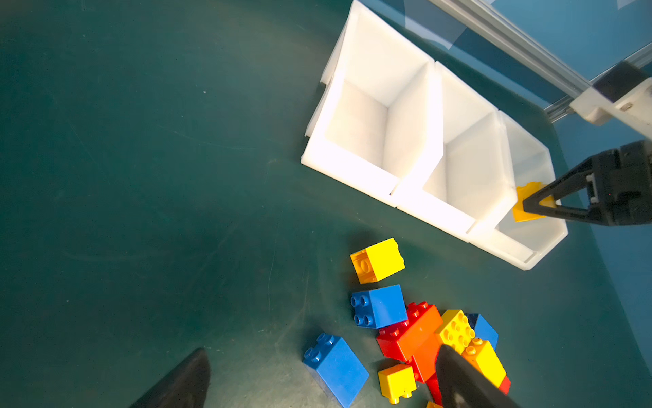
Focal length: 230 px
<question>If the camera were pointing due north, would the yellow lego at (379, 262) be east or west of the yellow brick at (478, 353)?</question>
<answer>west</answer>
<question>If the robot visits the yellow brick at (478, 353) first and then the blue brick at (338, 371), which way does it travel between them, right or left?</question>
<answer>left</answer>
